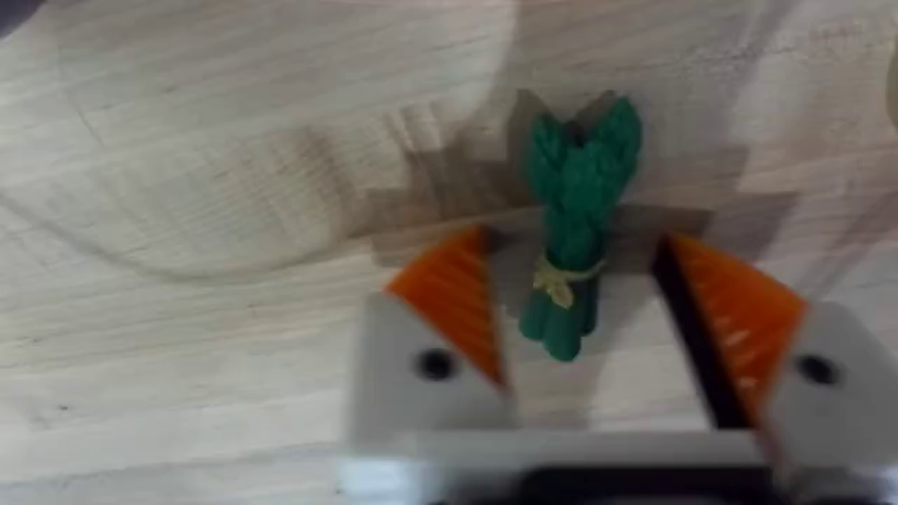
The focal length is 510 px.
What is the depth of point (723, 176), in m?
0.173
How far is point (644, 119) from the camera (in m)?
0.163
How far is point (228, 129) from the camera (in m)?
0.163
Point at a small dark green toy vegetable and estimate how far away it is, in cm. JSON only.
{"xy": [574, 240], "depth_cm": 16.6}
